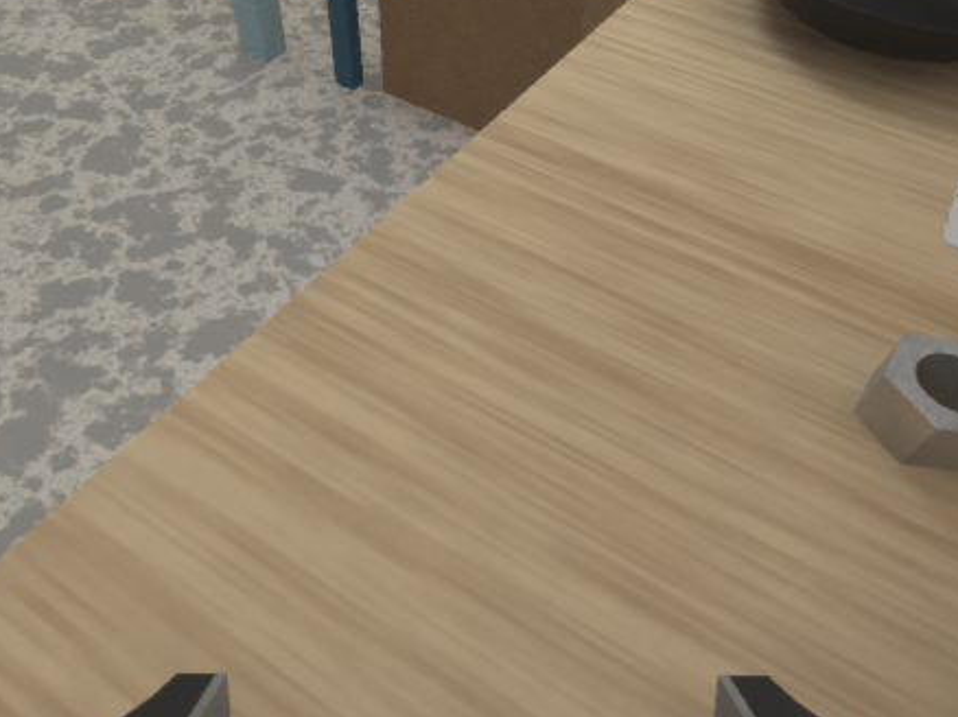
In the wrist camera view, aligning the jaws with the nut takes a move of 16 cm to the right and 4 cm up.
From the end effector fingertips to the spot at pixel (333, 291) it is 17 cm.
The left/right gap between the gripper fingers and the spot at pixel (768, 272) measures 12 cm to the right.
